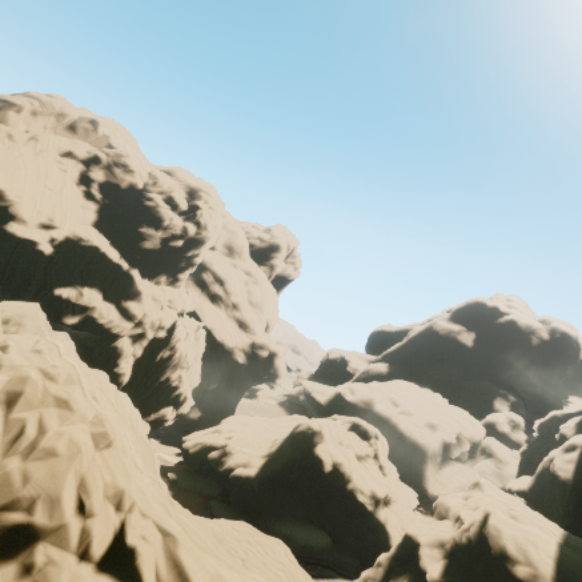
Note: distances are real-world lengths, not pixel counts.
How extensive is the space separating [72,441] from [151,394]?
1906 inches

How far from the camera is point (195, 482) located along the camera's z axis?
5014cm

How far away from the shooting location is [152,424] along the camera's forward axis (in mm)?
61774

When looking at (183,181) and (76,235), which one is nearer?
(76,235)

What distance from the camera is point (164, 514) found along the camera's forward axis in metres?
15.4

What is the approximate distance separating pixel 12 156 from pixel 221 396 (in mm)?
49425

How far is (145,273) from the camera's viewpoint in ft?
200

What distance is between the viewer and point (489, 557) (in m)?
30.5

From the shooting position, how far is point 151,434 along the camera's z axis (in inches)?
2784

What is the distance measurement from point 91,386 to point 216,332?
208 ft

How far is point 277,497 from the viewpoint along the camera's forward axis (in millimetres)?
45946

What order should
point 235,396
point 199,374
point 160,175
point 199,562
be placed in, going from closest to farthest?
point 199,562 < point 160,175 < point 199,374 < point 235,396

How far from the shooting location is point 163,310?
201 feet

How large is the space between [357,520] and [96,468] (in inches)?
1477

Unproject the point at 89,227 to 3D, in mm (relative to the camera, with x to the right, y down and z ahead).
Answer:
(-25137, -8550, 56781)

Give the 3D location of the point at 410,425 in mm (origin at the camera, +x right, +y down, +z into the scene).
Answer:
(22497, 24281, 79716)

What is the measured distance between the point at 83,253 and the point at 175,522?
46356 millimetres

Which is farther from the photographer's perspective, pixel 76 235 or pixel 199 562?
pixel 76 235

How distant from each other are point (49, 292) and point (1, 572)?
4429cm

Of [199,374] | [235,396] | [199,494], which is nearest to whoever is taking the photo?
[199,494]

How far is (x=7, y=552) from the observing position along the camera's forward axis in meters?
13.1

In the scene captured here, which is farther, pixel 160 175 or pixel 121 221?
pixel 160 175

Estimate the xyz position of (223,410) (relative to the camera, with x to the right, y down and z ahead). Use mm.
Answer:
(-11371, 20504, 79985)
